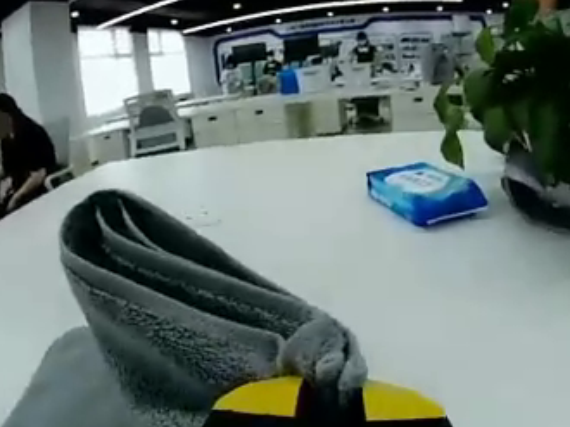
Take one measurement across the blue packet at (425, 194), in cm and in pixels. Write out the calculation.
Physical size ≈ 14.5 cm
Opposite edges: (376, 202), (479, 186)
Size in pixels = √((479 − 376)² + (202 − 186)²) = 104 px
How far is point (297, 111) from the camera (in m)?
2.94
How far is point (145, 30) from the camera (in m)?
5.12
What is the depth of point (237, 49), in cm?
504.7
